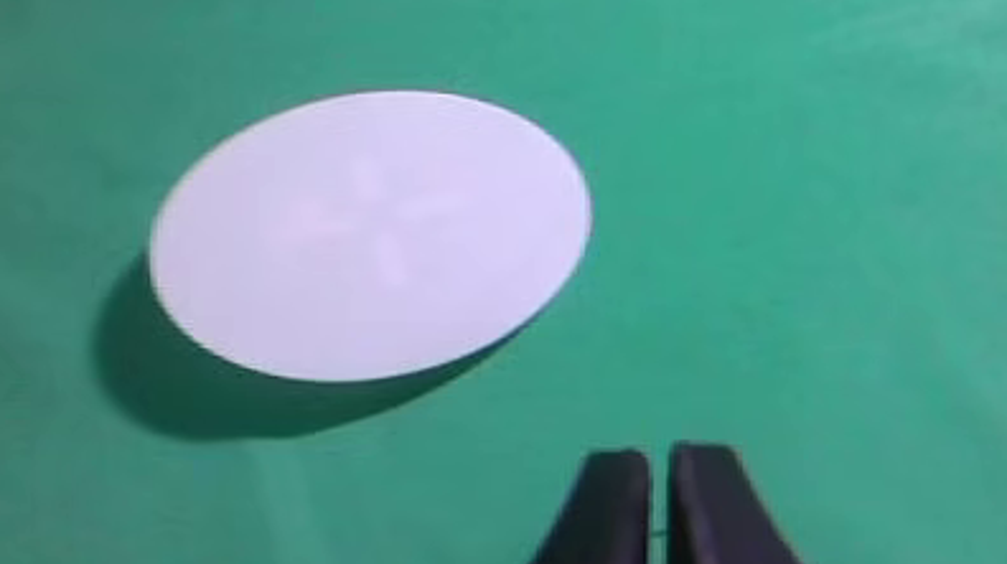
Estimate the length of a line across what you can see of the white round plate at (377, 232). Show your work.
Real span: about 12.1 cm
Opposite edges: (153, 236), (586, 236)
Apparent span = 586 - 153 = 433 px
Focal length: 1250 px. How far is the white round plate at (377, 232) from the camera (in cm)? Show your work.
Distance = focal length * real span / apparent span = 1250 * 12.1 / 433 = 34.9 cm
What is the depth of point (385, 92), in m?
0.394
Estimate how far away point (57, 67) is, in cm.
46.4
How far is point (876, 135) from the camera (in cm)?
36.1
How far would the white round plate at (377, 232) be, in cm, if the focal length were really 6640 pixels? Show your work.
Distance = focal length * real span / apparent span = 6640 * 12.1 / 433 = 185.6 cm
